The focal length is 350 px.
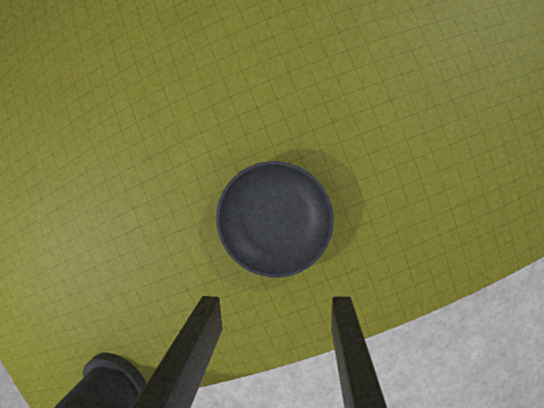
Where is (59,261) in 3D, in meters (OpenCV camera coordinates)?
(-0.262, 0.069, 0.377)

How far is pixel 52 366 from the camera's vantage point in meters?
0.405

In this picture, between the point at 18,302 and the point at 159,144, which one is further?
the point at 18,302

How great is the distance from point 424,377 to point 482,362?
0.257 m

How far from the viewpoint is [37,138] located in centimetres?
36.0

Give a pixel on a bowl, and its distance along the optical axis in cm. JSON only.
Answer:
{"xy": [274, 219], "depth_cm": 33.5}

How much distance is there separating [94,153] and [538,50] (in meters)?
0.502

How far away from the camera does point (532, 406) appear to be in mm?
1157

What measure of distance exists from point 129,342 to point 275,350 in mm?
177

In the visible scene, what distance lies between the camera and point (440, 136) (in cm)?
31.0

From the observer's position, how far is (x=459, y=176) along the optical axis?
31.2cm

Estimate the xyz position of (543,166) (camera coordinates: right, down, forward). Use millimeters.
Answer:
(290, -41, 298)

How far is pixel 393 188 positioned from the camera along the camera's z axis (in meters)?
0.322

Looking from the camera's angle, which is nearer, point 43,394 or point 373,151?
point 373,151

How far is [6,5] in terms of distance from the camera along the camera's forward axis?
345mm

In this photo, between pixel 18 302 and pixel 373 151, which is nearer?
pixel 373 151

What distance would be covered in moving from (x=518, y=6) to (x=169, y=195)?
0.433m

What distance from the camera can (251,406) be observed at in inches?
50.80
